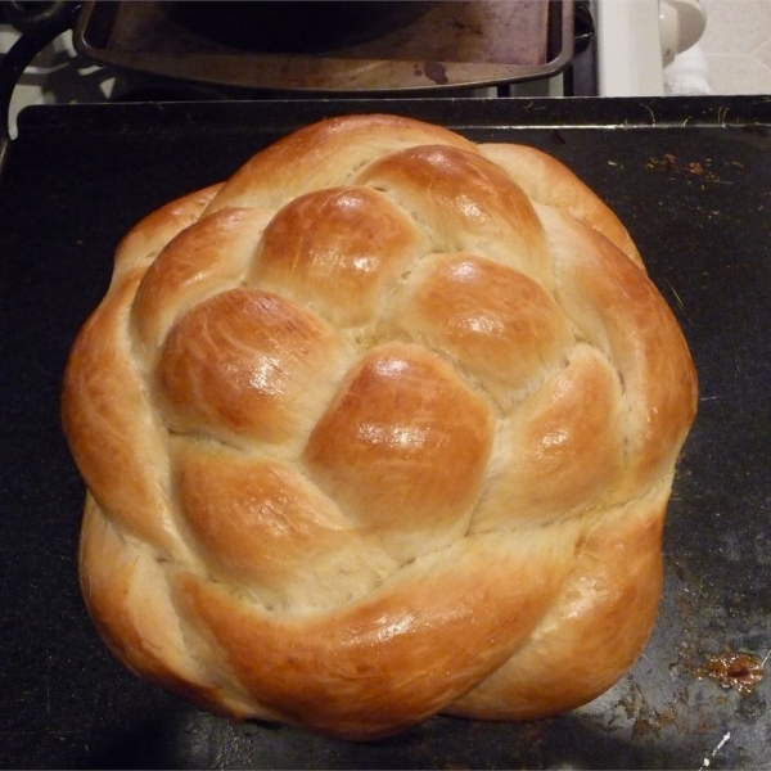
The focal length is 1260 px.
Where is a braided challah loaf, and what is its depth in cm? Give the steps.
Pixel: (377, 434)
Edges: (84, 594), (654, 291)
Span in pixels = √((654 - 84)² + (594 - 291)²) = 646 px
Actual span ≈ 26.0 cm
Distance = focal length · actual span / span in pixels = 1260 · 26.0 / 646 = 50.7 cm
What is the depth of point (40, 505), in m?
0.628
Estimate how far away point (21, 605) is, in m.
0.603
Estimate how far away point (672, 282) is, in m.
0.677
